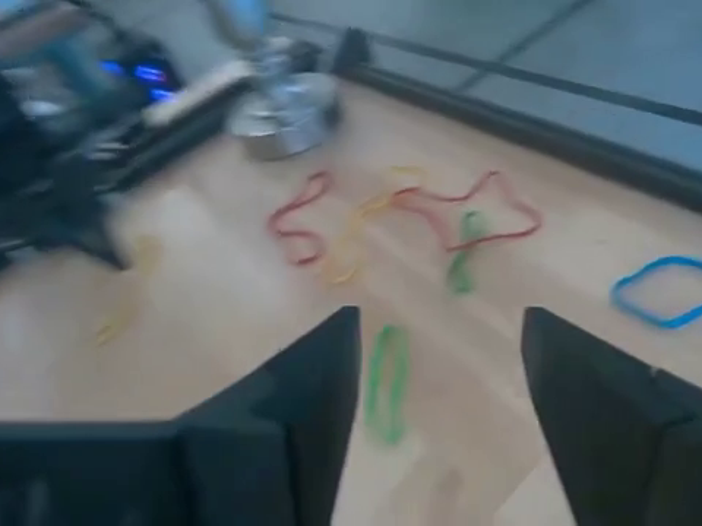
Query: depth of the point at (587, 107)
A rough figure will do. Write numbers in words.
Result: one thousand five hundred sixty-seven millimetres
Query: Under 50 millimetres from the camera, the point at (620, 376)?
Result: no
Query: Hey, which is nearer the camera, the point at (673, 344) or the point at (623, 205)?
Result: the point at (673, 344)
